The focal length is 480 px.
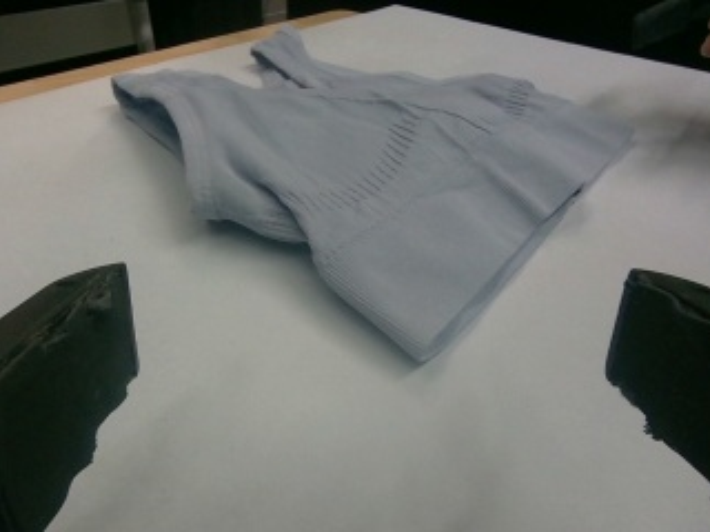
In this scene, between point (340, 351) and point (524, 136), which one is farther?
point (524, 136)

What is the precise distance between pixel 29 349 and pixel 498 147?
278mm

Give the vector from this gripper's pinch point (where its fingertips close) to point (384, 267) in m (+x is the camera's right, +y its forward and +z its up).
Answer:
(0.010, 0.102, 0.007)

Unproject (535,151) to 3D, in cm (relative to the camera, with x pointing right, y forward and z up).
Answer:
(10.9, 29.9, 7.0)

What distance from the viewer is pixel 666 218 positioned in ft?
0.97

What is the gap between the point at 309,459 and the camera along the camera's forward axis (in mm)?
162

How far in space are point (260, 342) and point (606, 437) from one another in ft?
0.44

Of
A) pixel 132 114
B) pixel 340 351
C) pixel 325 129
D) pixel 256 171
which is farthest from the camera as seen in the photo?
pixel 132 114

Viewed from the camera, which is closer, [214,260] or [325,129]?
[214,260]

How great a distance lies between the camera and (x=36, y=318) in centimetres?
6.6

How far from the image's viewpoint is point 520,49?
0.56 meters

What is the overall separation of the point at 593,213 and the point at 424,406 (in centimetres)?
18.2

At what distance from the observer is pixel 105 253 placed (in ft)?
0.78

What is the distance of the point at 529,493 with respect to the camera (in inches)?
6.27

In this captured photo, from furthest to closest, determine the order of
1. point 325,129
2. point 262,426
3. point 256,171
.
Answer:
point 325,129, point 256,171, point 262,426

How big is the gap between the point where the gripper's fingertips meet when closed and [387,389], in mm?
84

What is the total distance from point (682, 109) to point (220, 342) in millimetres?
447

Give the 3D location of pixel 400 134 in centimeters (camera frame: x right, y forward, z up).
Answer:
(2.6, 28.7, 7.8)

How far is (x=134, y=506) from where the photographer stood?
0.14m

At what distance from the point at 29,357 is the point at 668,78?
603 mm

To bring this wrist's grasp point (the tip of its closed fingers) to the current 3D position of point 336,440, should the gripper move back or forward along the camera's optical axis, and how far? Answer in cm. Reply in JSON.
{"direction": "forward", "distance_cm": 5.5}

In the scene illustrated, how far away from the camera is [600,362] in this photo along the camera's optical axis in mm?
205

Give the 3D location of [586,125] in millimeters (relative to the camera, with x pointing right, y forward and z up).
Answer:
(170, 364, 104)

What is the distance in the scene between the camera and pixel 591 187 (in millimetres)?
320

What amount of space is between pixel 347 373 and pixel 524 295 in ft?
0.32

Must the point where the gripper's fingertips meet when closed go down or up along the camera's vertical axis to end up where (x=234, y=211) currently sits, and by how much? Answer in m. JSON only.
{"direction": "up", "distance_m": 0.034}

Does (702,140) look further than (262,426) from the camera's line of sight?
Yes
